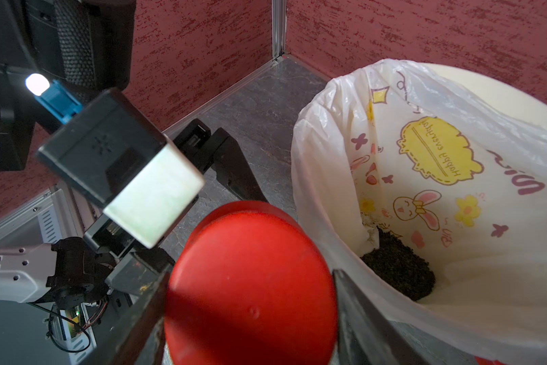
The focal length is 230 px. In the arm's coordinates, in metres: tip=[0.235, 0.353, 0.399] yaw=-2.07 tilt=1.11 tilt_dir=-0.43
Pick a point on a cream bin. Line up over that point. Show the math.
Cream bin: at (508, 98)
Going straight down, the gripper lands at: (249, 287)
Offset right in the image ≈ 0.264 m
Offset up in the image ≈ 0.178 m
Image right, in the arm's axes = (cos(yaw), sin(yaw)) = (cos(-2.07), sin(-2.07)) = (-0.479, -0.878)
Image up, in the arm's axes = (-sin(yaw), cos(yaw)) = (0.878, -0.479)
Move = offset right * image right + offset up * image up = 0.264 * (-0.479, -0.878) + 0.178 * (0.878, -0.479) = (0.030, -0.317) m
Target = tip + move = (0.235, 0.353) + (0.030, -0.317) = (0.265, 0.036) m
Distance to move = sqrt(0.030^2 + (-0.317)^2) = 0.318 m
Lined up already (within 0.02 m)? 0.318 >= 0.02, so no
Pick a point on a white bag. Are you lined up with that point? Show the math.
White bag: at (332, 168)
Going straight down, the gripper lands at: (249, 287)
Offset right in the image ≈ 0.076 m
Offset up in the image ≈ 0.124 m
Image right, in the arm's axes = (cos(yaw), sin(yaw)) = (cos(-2.07), sin(-2.07)) = (-0.479, -0.878)
Image up, in the arm's axes = (-sin(yaw), cos(yaw)) = (0.878, -0.479)
Move = offset right * image right + offset up * image up = 0.076 * (-0.479, -0.878) + 0.124 * (0.878, -0.479) = (0.072, -0.126) m
Target = tip + move = (0.235, 0.353) + (0.072, -0.126) = (0.307, 0.227) m
Distance to move = sqrt(0.072^2 + (-0.126)^2) = 0.145 m
Lined up (within 0.02 m)? 0.145 >= 0.02, so no
